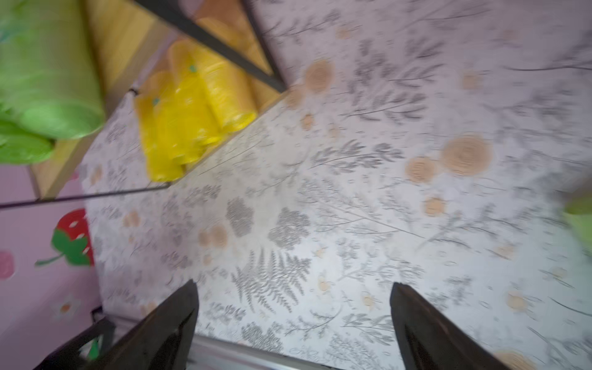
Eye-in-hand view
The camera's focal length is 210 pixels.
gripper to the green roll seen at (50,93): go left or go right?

Left, as far as I can tell.

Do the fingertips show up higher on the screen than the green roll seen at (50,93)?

No.

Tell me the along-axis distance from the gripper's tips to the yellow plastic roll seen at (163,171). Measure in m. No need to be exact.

I'd say 0.25m.

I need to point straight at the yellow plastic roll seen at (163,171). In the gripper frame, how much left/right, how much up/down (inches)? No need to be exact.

It's 9in left and 2in down.

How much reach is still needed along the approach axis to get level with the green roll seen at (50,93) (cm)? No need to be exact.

Around 8cm forward.

